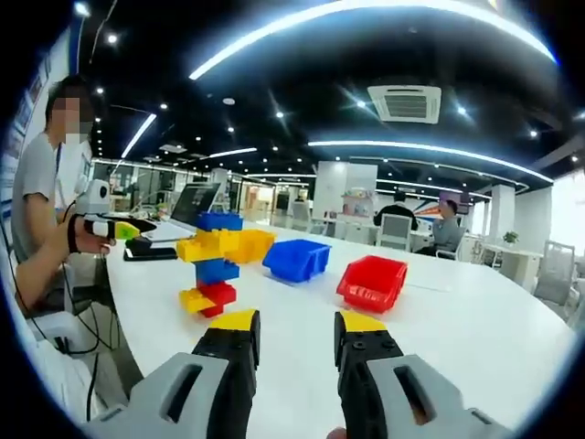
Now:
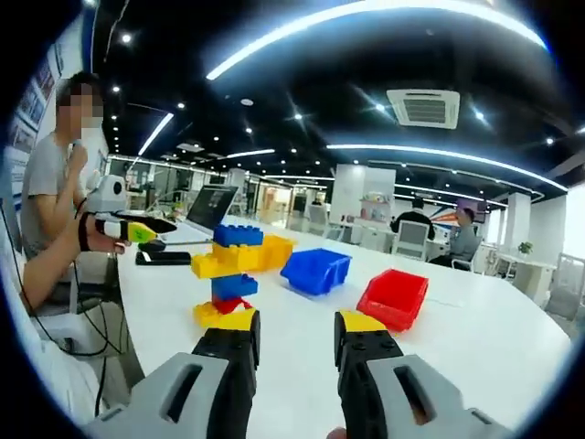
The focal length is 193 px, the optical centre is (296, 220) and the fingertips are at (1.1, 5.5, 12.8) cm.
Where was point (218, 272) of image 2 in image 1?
[202, 255]
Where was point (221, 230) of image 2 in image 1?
[204, 217]
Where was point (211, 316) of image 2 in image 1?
[197, 300]
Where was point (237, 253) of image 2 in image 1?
[218, 237]
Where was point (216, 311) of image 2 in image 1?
[200, 295]
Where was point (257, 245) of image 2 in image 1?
[237, 230]
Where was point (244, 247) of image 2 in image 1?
[225, 231]
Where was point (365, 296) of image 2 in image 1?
[343, 280]
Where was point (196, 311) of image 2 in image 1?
[182, 296]
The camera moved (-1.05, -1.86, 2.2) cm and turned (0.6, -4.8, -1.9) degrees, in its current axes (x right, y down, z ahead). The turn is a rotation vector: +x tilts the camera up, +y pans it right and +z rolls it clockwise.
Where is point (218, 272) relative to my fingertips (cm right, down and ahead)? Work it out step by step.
In image 1: (202, 255)
Lens distortion: small
Without the rotation = (202, 255) rotated by (-0.6, 4.8, 1.9) degrees = (220, 253)
Shift in y = 253 - 272 = -19 px
Pixels from centre = 253 - 220 = 33 px
Depth = (focal length * move down - pixels from centre * move ahead) / shift = (193 * (-1.86) - 33 * 2.2) / (-19) = (-358.98 - 72.6) / (-19) = -431.58 / (-19) = 22.7 cm
Right of the camera ~ -10.0 cm
Down from the camera ~ 6.6 cm
From the fingertips = (right, down, depth) - fingertips = (-10.0, 6.6, 22.7) - (1.1, 5.5, 12.8) = (-11.1, 1.1, 9.9) cm
Between the fingers? no
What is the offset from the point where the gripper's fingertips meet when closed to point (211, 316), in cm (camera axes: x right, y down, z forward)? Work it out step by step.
In image 1: (197, 300)
Lens distortion: too large to triangulate
Depth by eye ~ 22.2 cm
Right of the camera ~ -11.7 cm
Down from the camera ~ 13.2 cm
From the fingertips = (right, down, depth) - fingertips = (-11.7, 13.2, 22.2) - (1.1, 5.5, 12.8) = (-12.8, 7.7, 9.4) cm
Between the fingers? no
